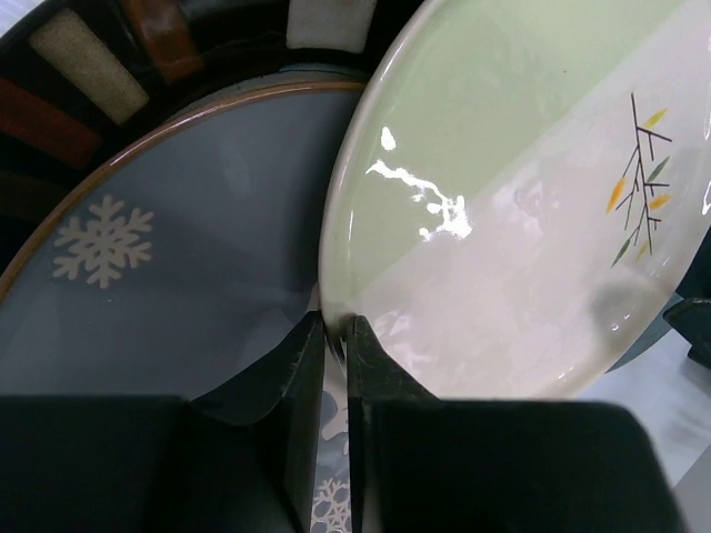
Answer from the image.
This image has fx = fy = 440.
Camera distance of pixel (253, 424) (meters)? 0.048 meters
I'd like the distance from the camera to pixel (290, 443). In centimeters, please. 7.5 centimeters
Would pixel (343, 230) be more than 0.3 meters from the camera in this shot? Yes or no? no
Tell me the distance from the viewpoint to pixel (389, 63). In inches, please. 4.5 inches
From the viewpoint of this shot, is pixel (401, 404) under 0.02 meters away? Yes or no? no
